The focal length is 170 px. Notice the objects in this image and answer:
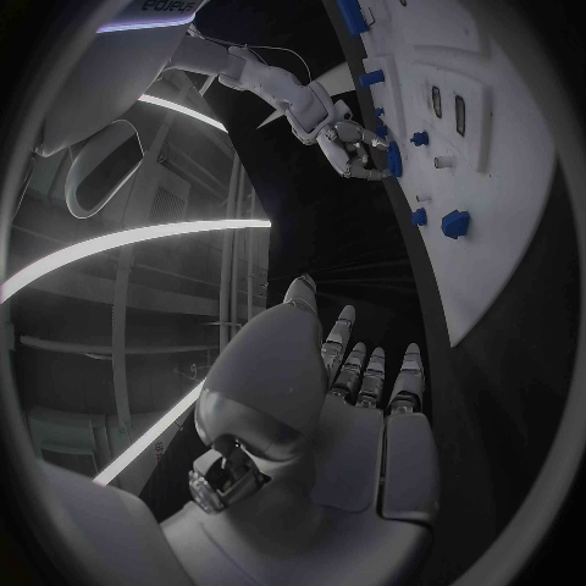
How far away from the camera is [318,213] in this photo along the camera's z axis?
1.43m

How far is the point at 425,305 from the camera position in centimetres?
25.2

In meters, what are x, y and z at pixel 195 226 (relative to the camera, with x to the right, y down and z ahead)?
(-1.088, -0.595, 1.532)

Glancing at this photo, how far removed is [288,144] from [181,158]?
2224 mm

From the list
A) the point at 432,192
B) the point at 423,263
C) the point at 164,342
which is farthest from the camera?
the point at 164,342

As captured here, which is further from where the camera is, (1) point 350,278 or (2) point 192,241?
(2) point 192,241

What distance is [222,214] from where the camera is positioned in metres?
2.82

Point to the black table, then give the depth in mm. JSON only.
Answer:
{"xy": [366, 233], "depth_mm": 1125}

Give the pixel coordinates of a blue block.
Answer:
(453,222)

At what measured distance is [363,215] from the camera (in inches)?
46.20

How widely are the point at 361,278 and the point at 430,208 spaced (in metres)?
0.89

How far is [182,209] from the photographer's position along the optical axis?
209.2 cm

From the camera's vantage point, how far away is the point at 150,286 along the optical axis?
5.539 feet

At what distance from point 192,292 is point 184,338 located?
0.56 meters

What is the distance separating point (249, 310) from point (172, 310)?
3.498 ft

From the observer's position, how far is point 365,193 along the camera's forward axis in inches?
46.95

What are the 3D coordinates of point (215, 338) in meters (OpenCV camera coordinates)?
(-1.237, 0.535, 2.301)

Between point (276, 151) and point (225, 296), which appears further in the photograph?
point (225, 296)

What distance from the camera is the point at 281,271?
146.7cm

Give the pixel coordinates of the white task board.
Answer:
(488, 183)
